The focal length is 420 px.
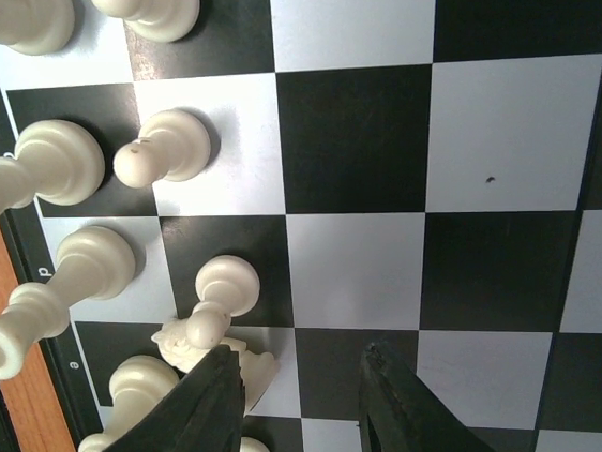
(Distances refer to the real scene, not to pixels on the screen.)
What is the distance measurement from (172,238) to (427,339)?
69 millimetres

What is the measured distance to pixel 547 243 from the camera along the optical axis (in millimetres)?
94

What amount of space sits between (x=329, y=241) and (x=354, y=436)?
0.062 m

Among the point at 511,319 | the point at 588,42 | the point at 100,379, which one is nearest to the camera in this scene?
the point at 588,42

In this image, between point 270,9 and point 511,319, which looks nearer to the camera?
point 270,9

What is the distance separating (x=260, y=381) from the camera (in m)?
0.107

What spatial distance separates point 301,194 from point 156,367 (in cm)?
6.5

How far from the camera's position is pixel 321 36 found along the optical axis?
0.271ft

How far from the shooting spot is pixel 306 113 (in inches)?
3.49

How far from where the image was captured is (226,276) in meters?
0.099

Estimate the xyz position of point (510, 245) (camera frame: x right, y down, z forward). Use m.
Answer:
(0.047, 0.004, 0.095)

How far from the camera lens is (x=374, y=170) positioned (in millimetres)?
92

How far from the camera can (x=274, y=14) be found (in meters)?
0.082

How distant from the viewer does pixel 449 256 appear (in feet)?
0.320

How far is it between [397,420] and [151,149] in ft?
0.197

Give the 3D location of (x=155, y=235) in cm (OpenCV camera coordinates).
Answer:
(-3.6, 0.2, 10.4)

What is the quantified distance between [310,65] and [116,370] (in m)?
0.101

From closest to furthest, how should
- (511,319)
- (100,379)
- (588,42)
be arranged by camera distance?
(588,42)
(511,319)
(100,379)

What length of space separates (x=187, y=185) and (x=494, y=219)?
70 millimetres

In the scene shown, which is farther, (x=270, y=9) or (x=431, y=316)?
(x=431, y=316)

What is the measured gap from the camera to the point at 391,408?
0.063 metres

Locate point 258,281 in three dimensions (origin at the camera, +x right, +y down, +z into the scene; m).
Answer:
(-0.010, 0.013, 0.103)

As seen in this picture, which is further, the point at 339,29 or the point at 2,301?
the point at 2,301
